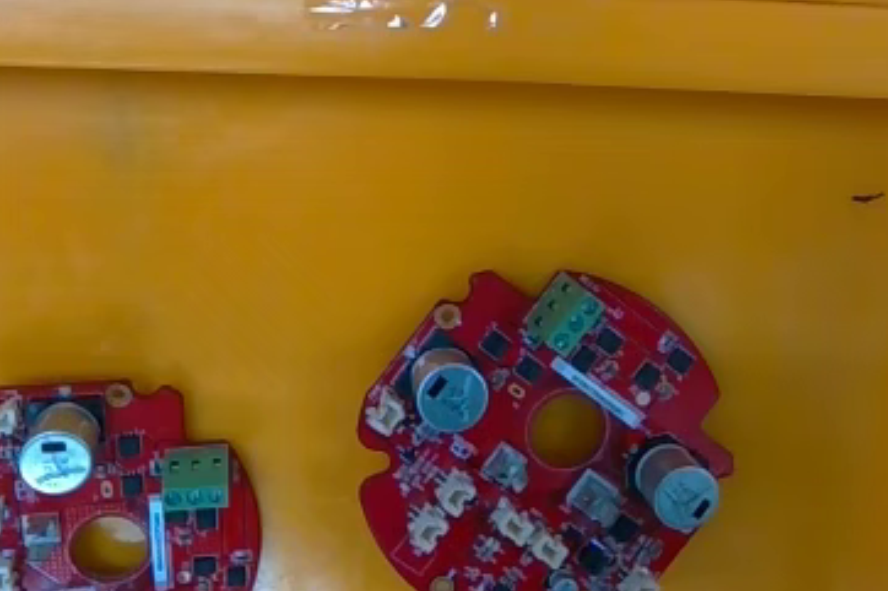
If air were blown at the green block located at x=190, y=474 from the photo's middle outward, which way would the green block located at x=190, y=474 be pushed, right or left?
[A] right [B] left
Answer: B
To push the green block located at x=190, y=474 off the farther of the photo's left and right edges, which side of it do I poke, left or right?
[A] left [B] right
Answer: A
